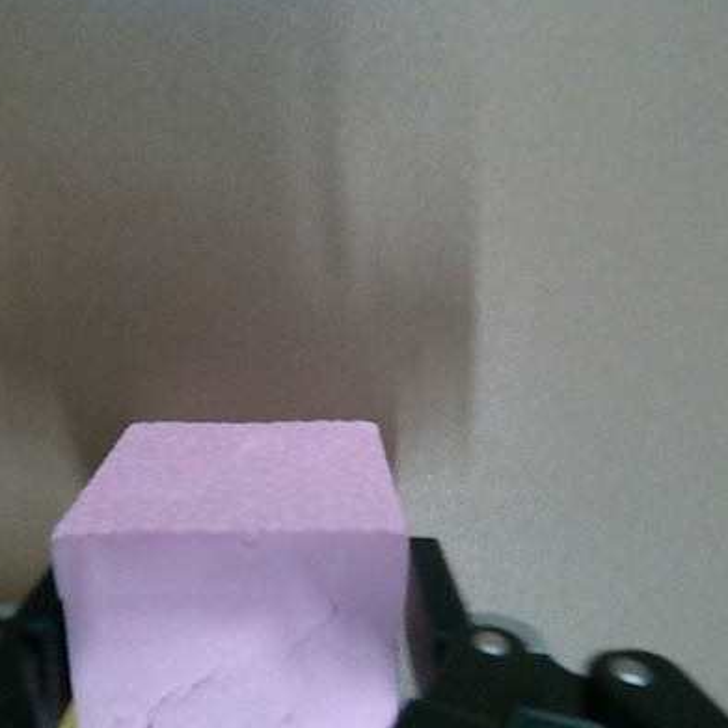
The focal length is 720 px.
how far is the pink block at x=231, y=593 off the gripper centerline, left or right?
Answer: Left by 0.1 centimeters
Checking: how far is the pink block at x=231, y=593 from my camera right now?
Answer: 11.8 centimeters
